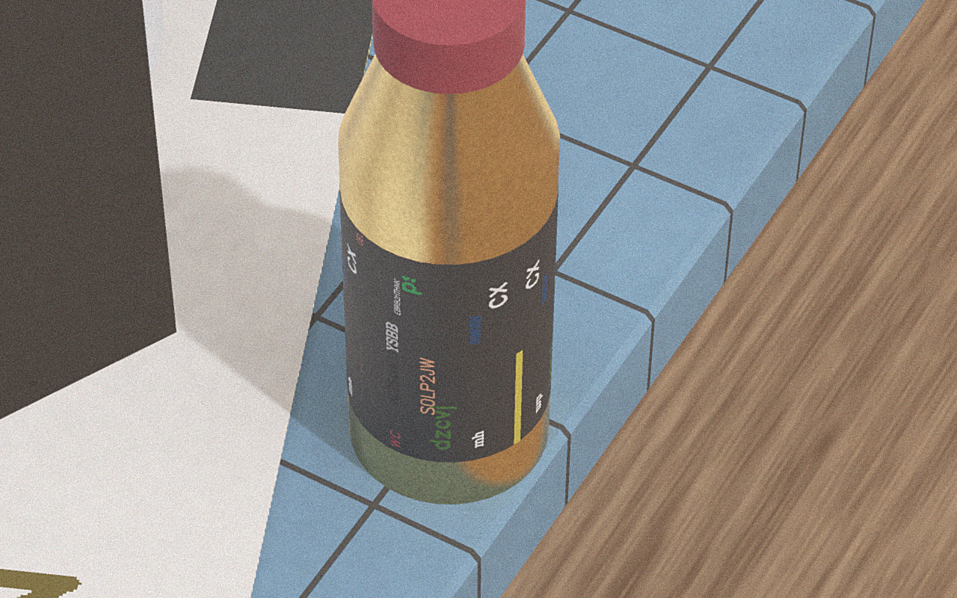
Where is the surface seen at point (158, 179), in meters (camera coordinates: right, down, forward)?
(-0.054, -0.020, 0.506)

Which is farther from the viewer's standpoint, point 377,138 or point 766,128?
point 766,128

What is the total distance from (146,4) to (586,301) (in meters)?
0.134

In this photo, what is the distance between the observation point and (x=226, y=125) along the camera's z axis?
0.744 m

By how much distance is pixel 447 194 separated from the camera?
595 mm

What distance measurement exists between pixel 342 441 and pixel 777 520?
94.9 cm

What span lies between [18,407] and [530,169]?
0.419 ft

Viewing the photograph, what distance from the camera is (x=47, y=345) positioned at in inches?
20.32

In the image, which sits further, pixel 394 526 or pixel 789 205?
pixel 789 205

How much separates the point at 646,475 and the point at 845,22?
0.868 m

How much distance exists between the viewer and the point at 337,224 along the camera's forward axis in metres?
0.723

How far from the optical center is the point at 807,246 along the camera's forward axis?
1.737m

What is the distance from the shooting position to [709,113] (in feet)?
2.457

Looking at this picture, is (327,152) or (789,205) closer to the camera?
(327,152)

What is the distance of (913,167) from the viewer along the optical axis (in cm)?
178.0

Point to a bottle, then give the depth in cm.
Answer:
[448, 251], 60.4 cm

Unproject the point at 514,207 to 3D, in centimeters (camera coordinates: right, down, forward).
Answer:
(0.7, -1.8, 60.1)

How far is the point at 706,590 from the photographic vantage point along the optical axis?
1.572 meters
